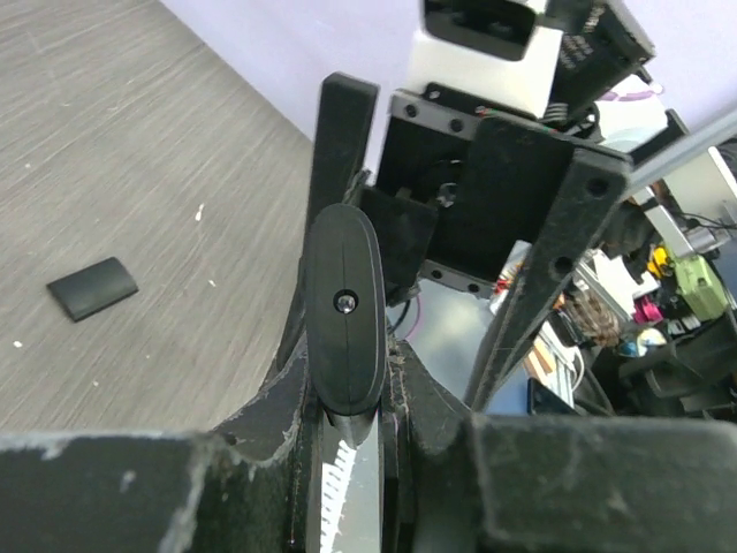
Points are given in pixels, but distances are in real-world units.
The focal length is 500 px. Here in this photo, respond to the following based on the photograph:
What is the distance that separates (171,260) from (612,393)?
9.735 ft

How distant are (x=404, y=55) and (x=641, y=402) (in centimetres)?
270.6

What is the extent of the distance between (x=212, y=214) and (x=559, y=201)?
46.1 centimetres

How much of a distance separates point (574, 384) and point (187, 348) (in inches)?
32.54

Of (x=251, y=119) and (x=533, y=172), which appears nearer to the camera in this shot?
(x=533, y=172)

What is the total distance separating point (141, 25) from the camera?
0.646 m

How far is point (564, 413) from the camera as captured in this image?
89.1cm

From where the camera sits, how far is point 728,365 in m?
2.481

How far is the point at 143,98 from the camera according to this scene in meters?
0.586

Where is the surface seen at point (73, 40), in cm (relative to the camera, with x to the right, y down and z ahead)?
(-33.3, -26.6, 55.5)

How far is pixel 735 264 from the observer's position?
869mm

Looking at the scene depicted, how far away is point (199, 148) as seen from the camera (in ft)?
1.997

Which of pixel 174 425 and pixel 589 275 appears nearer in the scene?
pixel 174 425

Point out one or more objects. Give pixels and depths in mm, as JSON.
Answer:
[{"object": "flat black cover", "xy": [93, 288], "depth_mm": 428}]

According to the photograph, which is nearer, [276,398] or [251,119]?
[276,398]

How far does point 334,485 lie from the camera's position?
0.500 m

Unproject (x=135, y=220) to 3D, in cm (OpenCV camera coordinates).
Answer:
(-23.3, -5.6, 49.5)

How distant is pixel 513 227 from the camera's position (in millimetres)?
217
